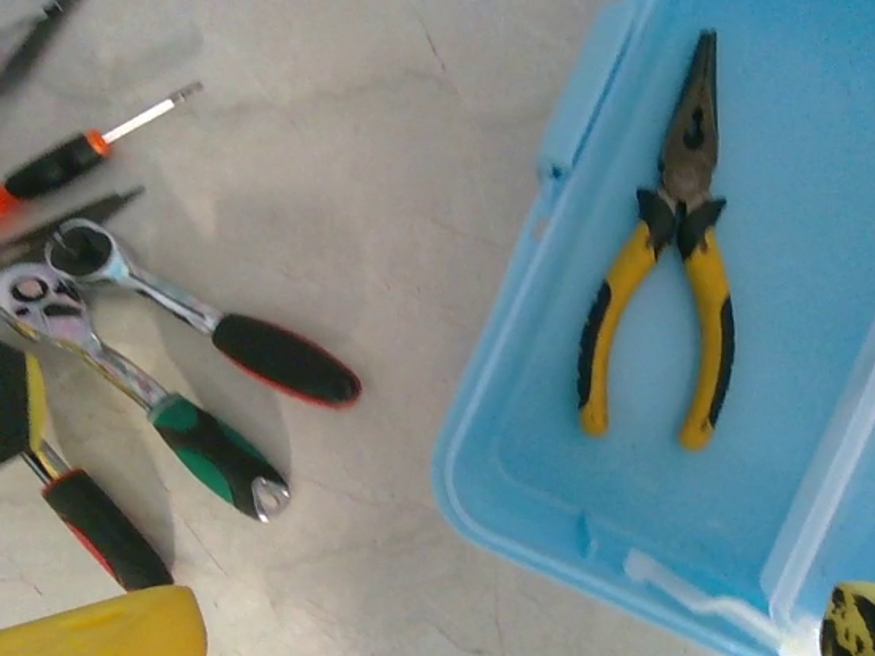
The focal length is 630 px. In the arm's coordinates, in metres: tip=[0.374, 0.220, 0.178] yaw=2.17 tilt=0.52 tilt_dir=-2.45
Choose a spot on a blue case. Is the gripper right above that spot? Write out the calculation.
Blue case: pixel (859, 461)
Spot straight below the gripper: (528, 511)
Offset right in the image ~ 0.127 m
Offset up in the image ~ 0.012 m
Image right, in the arm's axes = (cos(yaw), sin(yaw)) = (cos(2.17), sin(2.17)) = (-0.564, 0.826)
Image up, in the arm's axes = (-sin(yaw), cos(yaw)) = (-0.826, -0.564)
Move = offset right * image right + offset up * image up = 0.127 * (-0.564, 0.826) + 0.012 * (-0.826, -0.564) = (-0.082, 0.098) m
Goal = tip + move = (0.374, 0.220) + (-0.082, 0.098) = (0.292, 0.318) m
Distance to move = sqrt((-0.082)**2 + 0.098**2) = 0.128 m
Lined up (within 0.02 m)? 0.128 >= 0.02, so no
